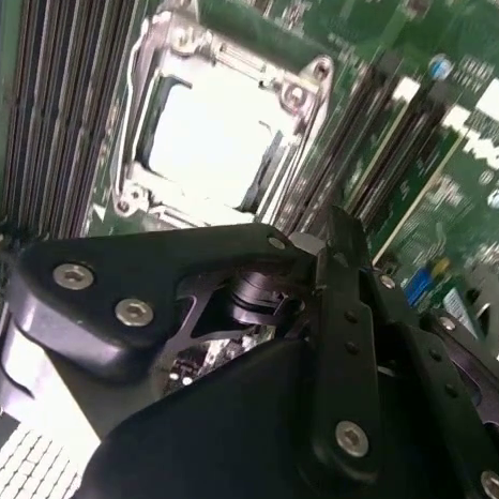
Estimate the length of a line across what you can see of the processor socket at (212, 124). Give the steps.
Physical span ≈ 7.6 cm
Edges: (128, 109), (311, 142)
Apparent span = sqrt((311 - 128)^2 + (142 - 109)^2) = 186 px
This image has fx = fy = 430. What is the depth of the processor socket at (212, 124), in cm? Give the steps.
Depth = focal length * physical span / apparent span = 430 * 7.6 / 186 = 17.6 cm
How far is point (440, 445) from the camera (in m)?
0.073
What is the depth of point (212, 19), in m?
0.155
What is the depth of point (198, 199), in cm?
18.8
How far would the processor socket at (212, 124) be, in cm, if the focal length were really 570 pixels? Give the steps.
Depth = focal length * physical span / apparent span = 570 * 7.6 / 186 = 23.3 cm
